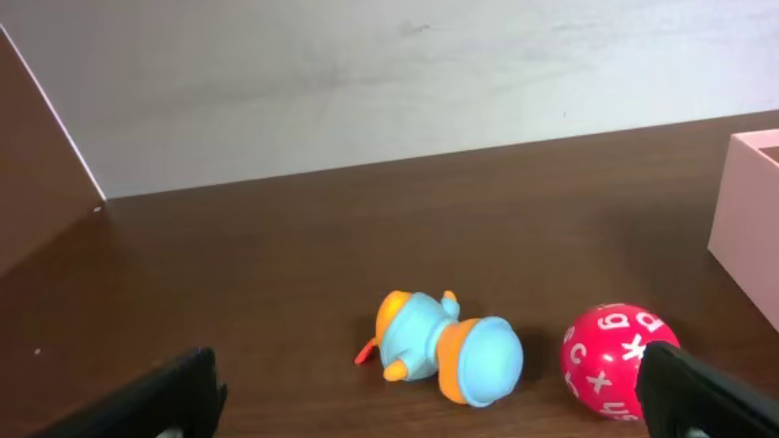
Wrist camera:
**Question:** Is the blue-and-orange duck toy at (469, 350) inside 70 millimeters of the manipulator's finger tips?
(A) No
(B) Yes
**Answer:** A

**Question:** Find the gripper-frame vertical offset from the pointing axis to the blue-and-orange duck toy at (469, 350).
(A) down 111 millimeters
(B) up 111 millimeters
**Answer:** A

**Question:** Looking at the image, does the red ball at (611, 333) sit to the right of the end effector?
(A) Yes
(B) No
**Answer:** A

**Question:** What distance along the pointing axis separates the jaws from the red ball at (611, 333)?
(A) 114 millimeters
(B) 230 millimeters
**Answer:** A

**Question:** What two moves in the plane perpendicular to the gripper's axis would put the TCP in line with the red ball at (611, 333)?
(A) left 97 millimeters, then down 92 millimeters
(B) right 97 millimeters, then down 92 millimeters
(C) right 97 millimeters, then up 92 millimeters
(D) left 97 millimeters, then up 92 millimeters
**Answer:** B

